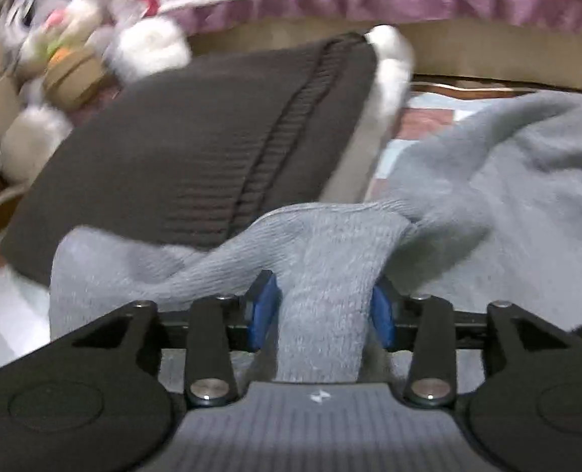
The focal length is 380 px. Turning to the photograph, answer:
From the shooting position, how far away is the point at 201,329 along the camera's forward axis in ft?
0.284

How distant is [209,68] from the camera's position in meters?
0.322

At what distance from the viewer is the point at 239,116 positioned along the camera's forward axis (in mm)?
267

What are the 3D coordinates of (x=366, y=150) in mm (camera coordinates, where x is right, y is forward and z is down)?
(71, 347, -81)

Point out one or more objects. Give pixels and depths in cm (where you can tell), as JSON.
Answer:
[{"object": "soft grey fleece garment", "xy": [541, 204]}, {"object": "dark brown ribbed knit garment", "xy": [212, 153], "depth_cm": 24.7}]

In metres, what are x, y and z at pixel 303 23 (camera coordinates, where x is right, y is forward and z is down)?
(0.013, 0.472, -0.295)

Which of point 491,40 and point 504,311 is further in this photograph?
point 491,40

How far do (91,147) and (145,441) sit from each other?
287 mm

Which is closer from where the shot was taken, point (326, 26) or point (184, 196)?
point (184, 196)

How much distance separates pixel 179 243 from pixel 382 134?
0.825ft

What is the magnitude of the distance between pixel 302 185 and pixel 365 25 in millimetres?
297

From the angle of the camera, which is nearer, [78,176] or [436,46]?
[78,176]

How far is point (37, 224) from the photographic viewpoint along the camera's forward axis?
10.20 inches

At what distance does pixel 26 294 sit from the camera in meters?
0.365

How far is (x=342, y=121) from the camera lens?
283 mm

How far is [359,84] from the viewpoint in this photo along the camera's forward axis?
305mm

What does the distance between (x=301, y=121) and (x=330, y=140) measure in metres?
0.025

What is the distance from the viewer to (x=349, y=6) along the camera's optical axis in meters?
0.403
